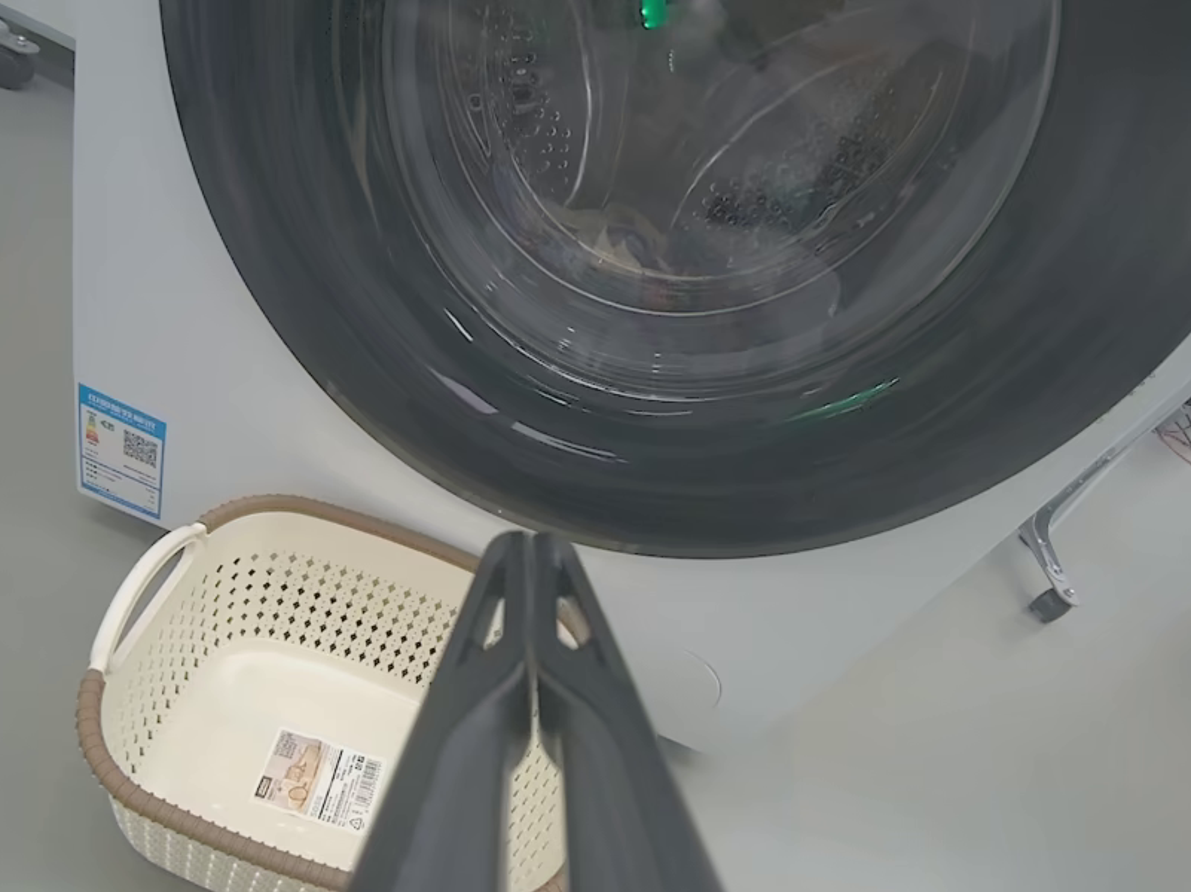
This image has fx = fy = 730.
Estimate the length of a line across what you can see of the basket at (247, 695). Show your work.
Physical size ≈ 24.0 cm
Edge pixels: (175, 873), (326, 504)
Size in pixels = √((326 - 175)² + (873 - 504)²) = 399 px
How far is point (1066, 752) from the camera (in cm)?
99.1
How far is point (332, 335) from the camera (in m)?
0.417
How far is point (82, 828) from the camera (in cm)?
40.9
